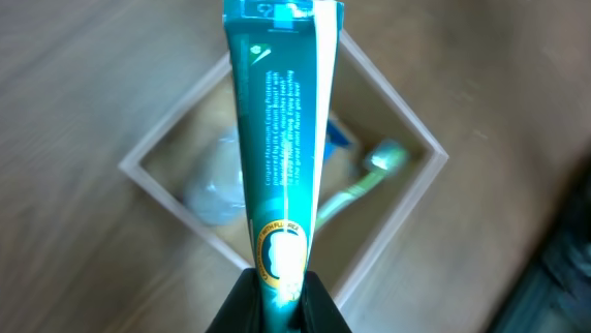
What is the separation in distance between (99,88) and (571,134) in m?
0.66

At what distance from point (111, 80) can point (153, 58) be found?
0.04 metres

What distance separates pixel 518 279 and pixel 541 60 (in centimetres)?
32.7

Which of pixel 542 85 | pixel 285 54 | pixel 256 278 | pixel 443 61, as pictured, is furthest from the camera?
pixel 542 85

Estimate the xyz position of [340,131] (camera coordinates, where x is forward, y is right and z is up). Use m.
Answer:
(0.376, 0.050, 0.039)

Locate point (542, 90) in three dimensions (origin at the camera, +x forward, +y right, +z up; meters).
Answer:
(0.513, 0.372, 0.114)

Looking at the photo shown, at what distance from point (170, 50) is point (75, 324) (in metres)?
0.26

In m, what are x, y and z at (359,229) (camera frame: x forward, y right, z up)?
(0.311, 0.058, -0.058)

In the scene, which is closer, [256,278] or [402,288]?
[256,278]

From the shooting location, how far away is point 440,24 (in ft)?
1.45

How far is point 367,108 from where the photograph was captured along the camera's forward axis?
1.050 feet

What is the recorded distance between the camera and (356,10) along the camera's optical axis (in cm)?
39.4

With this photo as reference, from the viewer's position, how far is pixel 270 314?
0.07 metres

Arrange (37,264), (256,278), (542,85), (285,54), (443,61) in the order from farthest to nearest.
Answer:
(542,85), (443,61), (37,264), (256,278), (285,54)

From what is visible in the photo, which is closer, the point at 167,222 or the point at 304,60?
the point at 304,60

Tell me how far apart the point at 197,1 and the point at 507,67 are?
0.43 m

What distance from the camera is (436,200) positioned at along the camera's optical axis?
0.43 m

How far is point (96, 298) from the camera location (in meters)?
0.29

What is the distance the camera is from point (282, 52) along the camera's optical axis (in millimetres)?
62

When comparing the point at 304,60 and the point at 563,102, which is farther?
the point at 563,102

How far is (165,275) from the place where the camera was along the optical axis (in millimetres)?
313

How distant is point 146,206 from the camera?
1.012ft

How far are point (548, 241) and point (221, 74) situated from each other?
507 millimetres
